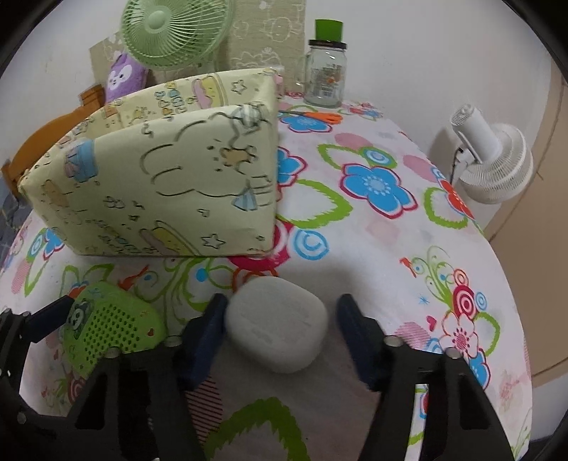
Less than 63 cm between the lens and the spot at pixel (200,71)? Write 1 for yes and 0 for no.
1

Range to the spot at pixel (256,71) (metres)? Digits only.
0.16

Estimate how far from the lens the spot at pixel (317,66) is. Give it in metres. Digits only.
0.30

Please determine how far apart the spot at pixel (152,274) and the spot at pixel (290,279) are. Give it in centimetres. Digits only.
10

